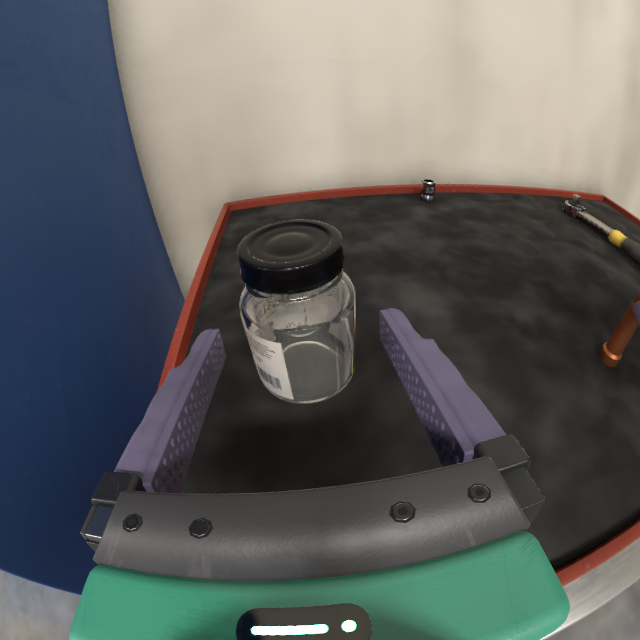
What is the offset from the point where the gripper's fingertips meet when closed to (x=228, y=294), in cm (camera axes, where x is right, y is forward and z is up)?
(-6.8, 10.7, 2.9)

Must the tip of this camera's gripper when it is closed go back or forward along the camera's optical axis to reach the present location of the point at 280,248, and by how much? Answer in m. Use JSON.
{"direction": "back", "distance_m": 0.023}

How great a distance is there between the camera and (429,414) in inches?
3.97

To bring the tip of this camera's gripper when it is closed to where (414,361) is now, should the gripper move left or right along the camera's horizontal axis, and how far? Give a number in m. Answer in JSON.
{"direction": "right", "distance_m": 0.044}

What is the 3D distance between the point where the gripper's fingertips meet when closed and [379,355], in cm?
6.7

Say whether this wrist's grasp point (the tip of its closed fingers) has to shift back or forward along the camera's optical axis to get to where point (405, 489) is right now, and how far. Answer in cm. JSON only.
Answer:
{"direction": "back", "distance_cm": 11.2}

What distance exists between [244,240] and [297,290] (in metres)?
0.04

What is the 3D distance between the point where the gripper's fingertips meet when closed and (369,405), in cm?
5.8

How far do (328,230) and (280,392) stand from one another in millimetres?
91

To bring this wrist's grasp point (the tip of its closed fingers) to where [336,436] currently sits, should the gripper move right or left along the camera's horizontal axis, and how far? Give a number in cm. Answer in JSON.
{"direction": "right", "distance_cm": 1.9}

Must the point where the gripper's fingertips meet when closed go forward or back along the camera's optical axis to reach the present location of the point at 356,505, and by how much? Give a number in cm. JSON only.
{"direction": "back", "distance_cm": 11.4}

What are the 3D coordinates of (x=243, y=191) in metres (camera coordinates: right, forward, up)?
(-0.104, 0.419, 0.174)

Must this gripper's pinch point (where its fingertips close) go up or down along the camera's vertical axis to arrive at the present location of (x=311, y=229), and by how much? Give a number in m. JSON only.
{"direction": "up", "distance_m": 0.051}

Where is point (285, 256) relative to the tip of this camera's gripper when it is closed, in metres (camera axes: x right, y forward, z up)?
(-0.005, -0.027, 0.035)

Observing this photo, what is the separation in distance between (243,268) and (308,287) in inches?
1.19

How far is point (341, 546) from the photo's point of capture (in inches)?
1.81

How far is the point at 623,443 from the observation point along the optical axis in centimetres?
13.4

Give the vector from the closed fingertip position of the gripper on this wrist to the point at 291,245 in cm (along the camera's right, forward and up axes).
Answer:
(-0.3, -2.2, 4.1)

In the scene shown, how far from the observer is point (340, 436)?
6.68 inches

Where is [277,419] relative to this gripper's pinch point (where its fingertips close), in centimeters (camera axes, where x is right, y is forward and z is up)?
(-1.4, 1.3, -4.9)
